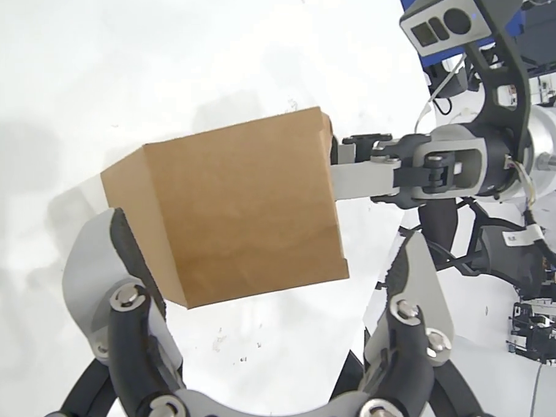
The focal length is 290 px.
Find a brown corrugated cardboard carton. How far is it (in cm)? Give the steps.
Position in the image: (231, 212)
Opposite edges: (212, 131), (243, 296)
Apparent size = √((243 − 212)² + (296 − 131)²) = 168 px
Actual size ≈ 7.8 cm
Distance from the camera = focal length × actual size ÷ apparent size = 290 × 7.8 ÷ 168 = 13.5 cm
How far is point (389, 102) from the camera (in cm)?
47.9
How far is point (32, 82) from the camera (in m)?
0.162
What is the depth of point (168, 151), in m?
0.129
